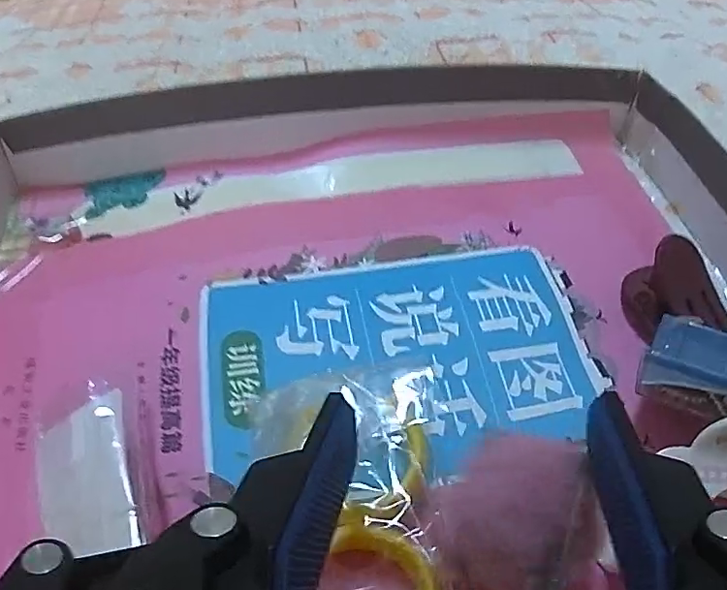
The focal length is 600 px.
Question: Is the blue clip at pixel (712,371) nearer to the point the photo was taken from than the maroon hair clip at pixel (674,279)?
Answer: yes

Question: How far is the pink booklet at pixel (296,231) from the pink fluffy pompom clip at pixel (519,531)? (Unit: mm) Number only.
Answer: 137

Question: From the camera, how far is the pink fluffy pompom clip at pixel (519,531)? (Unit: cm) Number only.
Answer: 12.4

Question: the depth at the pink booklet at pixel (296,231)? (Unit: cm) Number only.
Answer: 22.1

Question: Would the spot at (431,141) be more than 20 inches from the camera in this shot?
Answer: no

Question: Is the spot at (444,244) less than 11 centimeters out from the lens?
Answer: no

